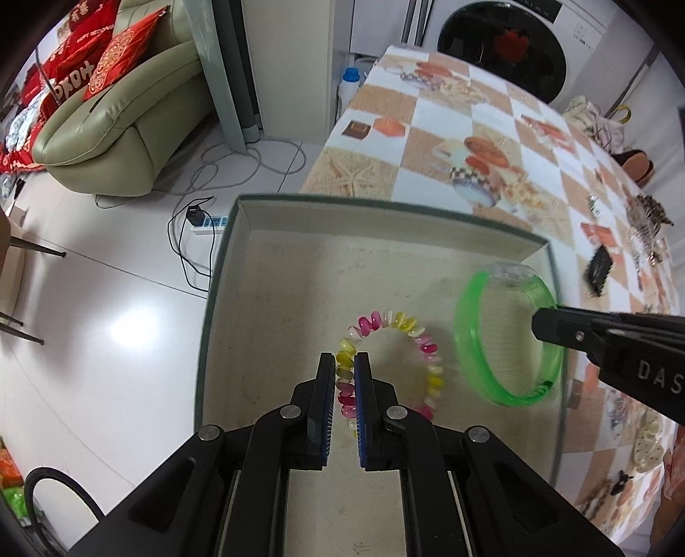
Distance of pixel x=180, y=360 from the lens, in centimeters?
66.9 cm
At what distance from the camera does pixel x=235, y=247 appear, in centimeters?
14.0 cm
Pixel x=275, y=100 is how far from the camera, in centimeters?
72.5 cm
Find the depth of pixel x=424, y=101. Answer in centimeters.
22.9 cm
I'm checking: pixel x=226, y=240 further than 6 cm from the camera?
yep
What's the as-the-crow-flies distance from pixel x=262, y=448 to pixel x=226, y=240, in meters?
0.106 m
